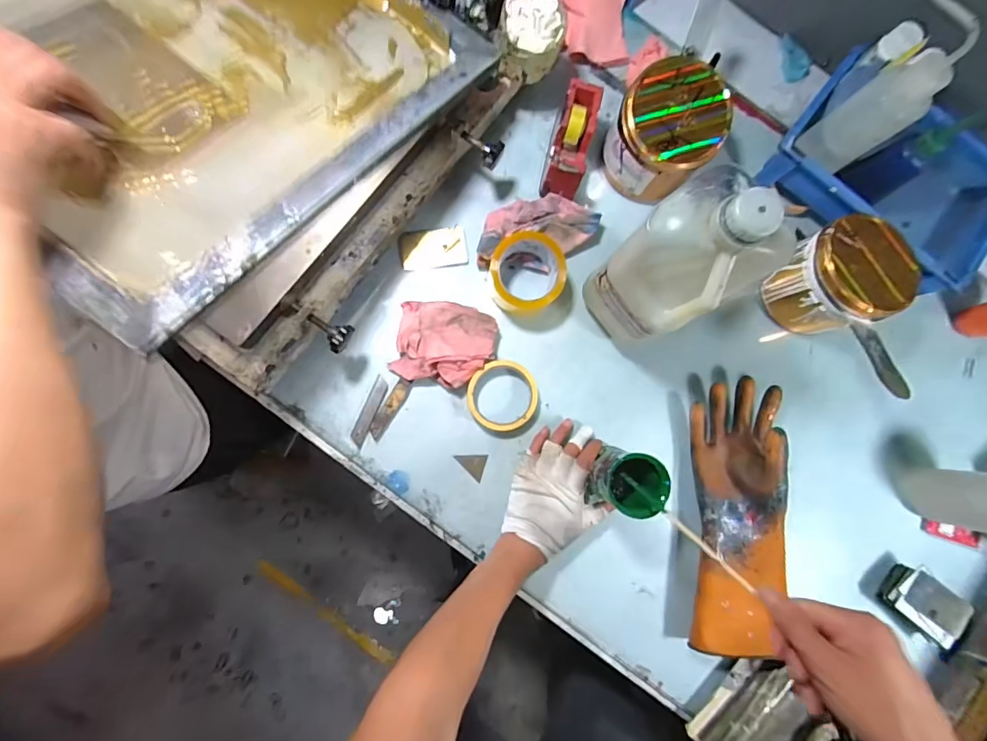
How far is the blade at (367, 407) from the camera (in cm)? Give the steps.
Endpoints: (384, 378), (354, 444)
Physical size ≈ 9.8 cm
Size in the image = sqrt((384 - 354)^2 + (444 - 378)^2) = 72 px
Focal length ≈ 460 px
Depth = focal length * physical size / size in the image = 460 * 9.8 / 72 = 62.6 cm
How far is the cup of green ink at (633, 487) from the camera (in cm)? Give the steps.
Endpoints: (590, 472), (670, 494)
Physical size ≈ 10.1 cm
Size in the image = sqrt((670 - 590)^2 + (494 - 472)^2) = 83 px
Depth = focal length * physical size / size in the image = 460 * 10.1 / 83 = 56.0 cm
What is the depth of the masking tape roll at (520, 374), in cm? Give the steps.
Endpoints: (503, 360), (503, 434)
Physical size ≈ 10.2 cm
Size in the image = 434 - 360 = 74 px
Depth = focal length * physical size / size in the image = 460 * 10.2 / 74 = 63.4 cm
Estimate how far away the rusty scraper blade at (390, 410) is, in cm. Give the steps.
Endpoints: (408, 381), (370, 436)
Physical size ≈ 9.0 cm
Size in the image = sqrt((408 - 370)^2 + (436 - 381)^2) = 67 px
Depth = focal length * physical size / size in the image = 460 * 9.0 / 67 = 61.8 cm
